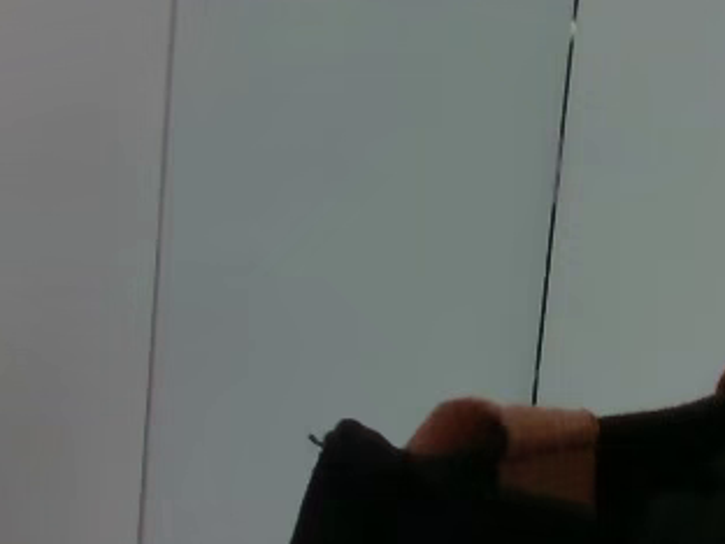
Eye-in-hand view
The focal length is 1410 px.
Q: What distance separates the point at 586,240 from the camera? A rough figure will do. Don't use digits.
A: Ninety-one centimetres
Q: Distance of the point at 1,401 from the lens? A rough figure will do. Don't use digits.
A: Fifty centimetres
Q: Give the 3D distance separating the point at 1,401 and the point at 705,252. A rough figure will do. Don't use digits.
A: Fifty-one centimetres
Q: Which is the closer of the two, the point at 121,440 or the point at 705,252?
A: The point at 121,440
Q: need distance the point at 354,289 to the point at 103,212
A rough figure will do. Don't use digits.
A: Twenty centimetres
Q: Measure the straight-line distance from the point at 586,240 to the point at 121,440. A rough figure will do. Don't use digits.
A: Forty-four centimetres
Q: Depth of the point at 103,212 from the viewer? A rough figure will do. Don't use digits.
A: Fifty-three centimetres
